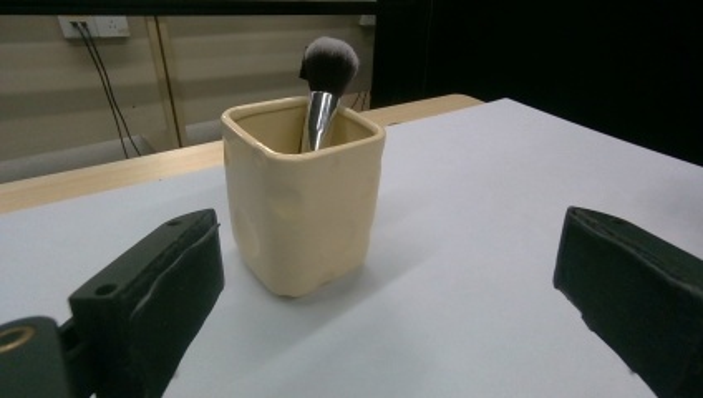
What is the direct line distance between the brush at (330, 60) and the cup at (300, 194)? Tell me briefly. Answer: The distance separating the brush at (330, 60) and the cup at (300, 194) is roughly 0.097 metres.
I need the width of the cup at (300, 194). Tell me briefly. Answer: Edge to edge, the cup at (300, 194) spans 0.097 metres.
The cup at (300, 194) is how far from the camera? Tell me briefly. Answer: In camera coordinates, the cup at (300, 194) has a depth of 0.189 metres.
